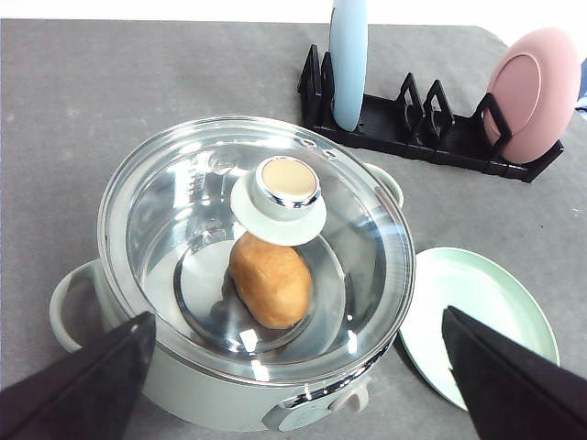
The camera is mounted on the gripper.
<question>How wide should I open the fingers to get around the potato, in centimetres?</question>
<answer>I'd estimate 6.7cm.</answer>
